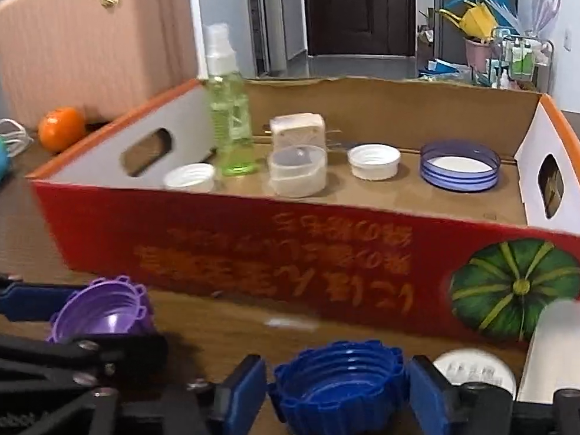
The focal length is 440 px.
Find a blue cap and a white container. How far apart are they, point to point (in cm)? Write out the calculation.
Blue cap: at (335, 382), depth ~ 14.9 cm
White container: at (371, 161), depth ~ 34.1 cm
Gap across the image ~ 12.4 cm
Depth gap = 34.1 - 14.9 = 19.2 cm
Straight-line distance = sqrt(gap across the image**2 + depth gap**2) = sqrt(12.4**2 + 19.2**2) = 22.9 cm
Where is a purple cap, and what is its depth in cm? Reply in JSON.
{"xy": [108, 305], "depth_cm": 19.2}
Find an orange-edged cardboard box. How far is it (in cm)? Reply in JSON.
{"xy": [407, 254], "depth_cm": 18.3}
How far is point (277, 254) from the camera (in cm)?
20.3
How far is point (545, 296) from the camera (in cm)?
17.5
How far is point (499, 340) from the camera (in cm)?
19.8
